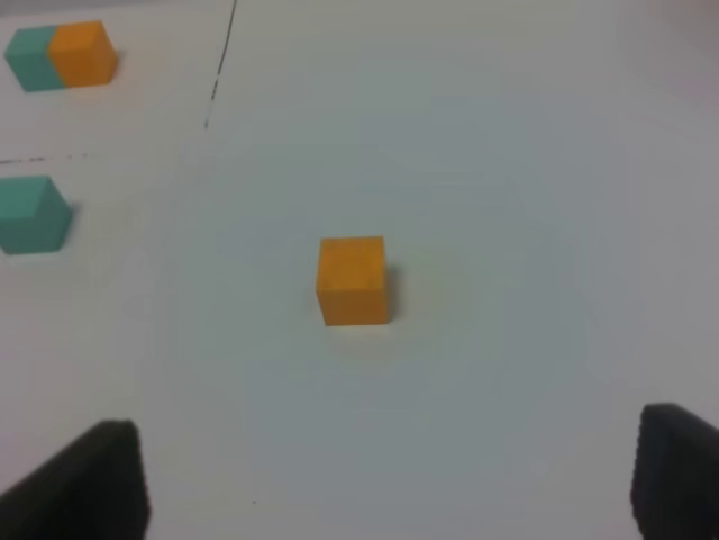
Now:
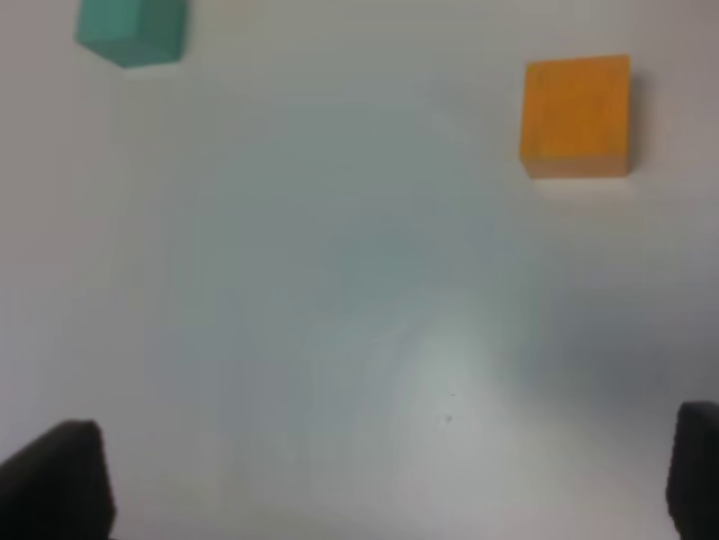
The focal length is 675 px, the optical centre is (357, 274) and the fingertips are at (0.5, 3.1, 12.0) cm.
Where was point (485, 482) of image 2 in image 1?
out of view
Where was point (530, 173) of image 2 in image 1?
[326, 319]
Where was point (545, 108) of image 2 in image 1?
[332, 263]
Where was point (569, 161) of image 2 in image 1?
[348, 298]
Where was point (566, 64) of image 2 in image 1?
[345, 241]
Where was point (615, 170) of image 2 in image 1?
[380, 316]
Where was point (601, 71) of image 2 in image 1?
[366, 245]
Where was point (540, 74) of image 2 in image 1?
[329, 245]
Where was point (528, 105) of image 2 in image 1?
[321, 261]
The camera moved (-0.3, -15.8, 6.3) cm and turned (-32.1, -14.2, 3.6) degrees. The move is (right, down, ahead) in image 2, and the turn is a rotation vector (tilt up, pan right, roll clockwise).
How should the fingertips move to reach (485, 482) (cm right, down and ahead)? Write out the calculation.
Match in image 1: out of view, so can't triangulate
Depth: about 30.3 cm
Right of the camera = (x - centre x) * depth / focal length = (485 - 357) * 30.3 / 675 = 5.7 cm
Down from the camera = (y - centre y) * depth / focal length = (482 - 274) * 30.3 / 675 = 9.3 cm
Offset = (right, down, depth) - fingertips = (5.7, 9.3, 30.3) - (0.5, 3.1, 12.0) = (5.2, 6.2, 18.3) cm
If I closed now, would that point be between the fingertips? no
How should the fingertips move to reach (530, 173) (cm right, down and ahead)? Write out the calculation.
Match in image 1: (326, 319)
Lens distortion: small
Without the rotation = (326, 319) rotated by (32.1, 14.2, -3.6) degrees = (497, -99)
Disparity in y = -99 - 173 = -272 px
Pixels from centre = -99 - 274 = -373 px
Depth = (focal length * move down - pixels from centre * move ahead) / disparity = (675 * (-15.8) - (-373) * 6.3) / (-272) = (-10665 - (-2349.9)) / (-272) = -8315.1 / (-272) = 30.6 cm
Right of the camera = (x - centre x) * depth / focal length = (530 - 357) * 30.6 / 675 = 7.8 cm
Down from the camera = (y - centre y) * depth / focal length = (173 - 274) * 30.6 / 675 = -4.6 cm
Offset = (right, down, depth) - fingertips = (7.8, -4.6, 30.6) - (0.5, 3.1, 12.0) = (7.3, -7.7, 18.6) cm
If I closed now, would that point be between the fingertips? no
